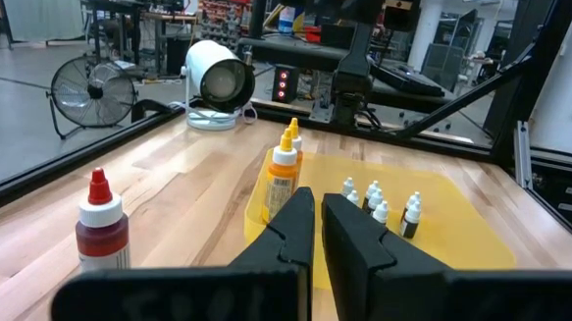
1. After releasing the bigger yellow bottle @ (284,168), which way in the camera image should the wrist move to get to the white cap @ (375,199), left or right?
Right.
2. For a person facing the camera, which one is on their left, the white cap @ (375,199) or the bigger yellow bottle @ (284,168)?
The white cap.
